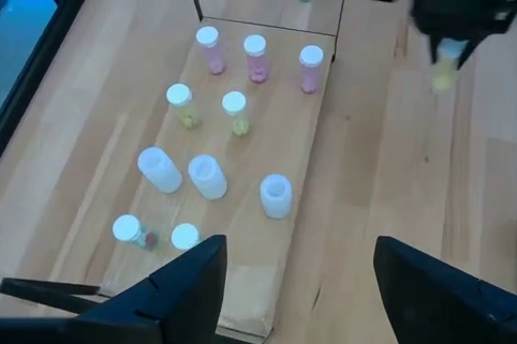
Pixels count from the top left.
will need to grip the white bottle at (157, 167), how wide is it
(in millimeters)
33
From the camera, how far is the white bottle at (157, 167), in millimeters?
367
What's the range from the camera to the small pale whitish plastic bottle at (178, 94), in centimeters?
39.3
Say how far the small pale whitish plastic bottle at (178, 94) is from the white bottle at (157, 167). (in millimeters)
90
